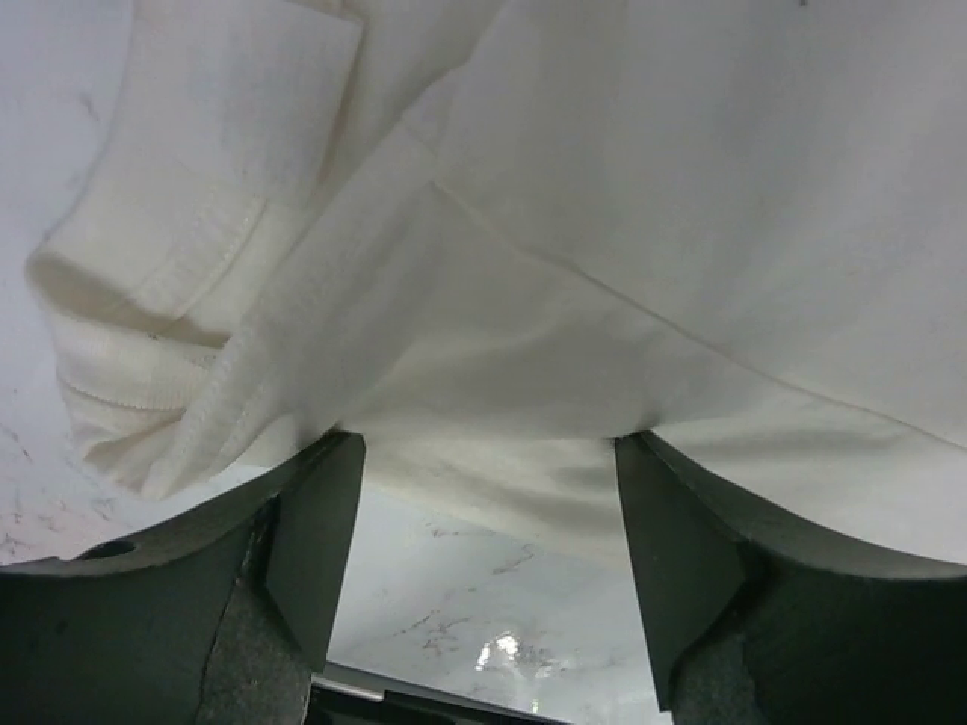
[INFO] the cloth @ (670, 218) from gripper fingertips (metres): 0.070
